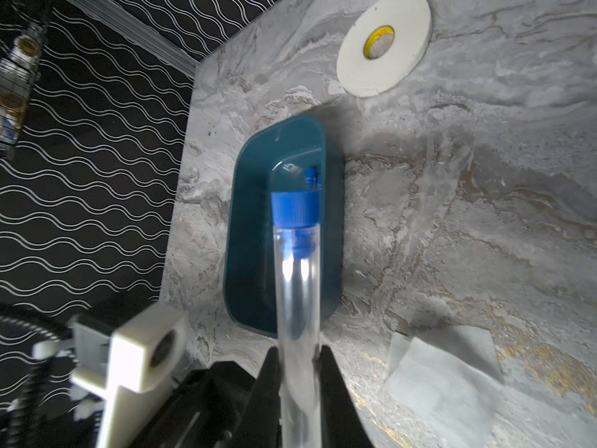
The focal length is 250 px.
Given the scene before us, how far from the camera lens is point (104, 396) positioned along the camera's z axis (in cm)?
13.3

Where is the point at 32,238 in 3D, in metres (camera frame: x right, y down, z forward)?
(-0.515, 0.026, 0.498)

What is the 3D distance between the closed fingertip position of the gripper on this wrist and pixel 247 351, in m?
0.335

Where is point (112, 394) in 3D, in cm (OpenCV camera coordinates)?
(-9.0, 7.7, 12.5)

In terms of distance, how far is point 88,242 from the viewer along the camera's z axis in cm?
56.2

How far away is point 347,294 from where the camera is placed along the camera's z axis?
0.984 ft

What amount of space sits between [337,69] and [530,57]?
8.34 inches

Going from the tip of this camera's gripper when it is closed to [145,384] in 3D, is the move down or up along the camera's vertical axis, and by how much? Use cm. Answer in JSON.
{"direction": "down", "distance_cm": 2.4}

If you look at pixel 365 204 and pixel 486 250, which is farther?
pixel 365 204

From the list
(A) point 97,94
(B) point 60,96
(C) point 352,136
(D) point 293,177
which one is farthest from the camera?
(A) point 97,94

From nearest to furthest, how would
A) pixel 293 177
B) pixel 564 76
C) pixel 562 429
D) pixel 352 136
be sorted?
pixel 562 429
pixel 564 76
pixel 352 136
pixel 293 177

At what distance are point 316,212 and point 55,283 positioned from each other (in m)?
0.679

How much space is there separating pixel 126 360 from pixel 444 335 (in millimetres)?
247

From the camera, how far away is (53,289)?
521 millimetres

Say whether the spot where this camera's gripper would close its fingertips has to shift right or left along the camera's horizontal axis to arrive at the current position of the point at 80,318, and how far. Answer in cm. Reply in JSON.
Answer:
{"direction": "left", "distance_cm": 11.3}

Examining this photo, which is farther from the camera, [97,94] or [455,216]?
[97,94]

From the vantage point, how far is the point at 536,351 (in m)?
0.191

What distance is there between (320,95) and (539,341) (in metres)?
0.358

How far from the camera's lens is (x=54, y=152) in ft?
1.711

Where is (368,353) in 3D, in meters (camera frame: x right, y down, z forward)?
(0.077, 0.131, 0.274)

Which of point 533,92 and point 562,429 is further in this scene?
point 533,92

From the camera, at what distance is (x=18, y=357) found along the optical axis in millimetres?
486

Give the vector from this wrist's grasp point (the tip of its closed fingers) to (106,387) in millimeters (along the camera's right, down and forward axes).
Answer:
(-99, 27, 32)

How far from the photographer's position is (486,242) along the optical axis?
220 millimetres

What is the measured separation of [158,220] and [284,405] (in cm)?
69.4

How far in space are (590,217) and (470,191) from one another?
7.9cm

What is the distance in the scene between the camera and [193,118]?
646mm
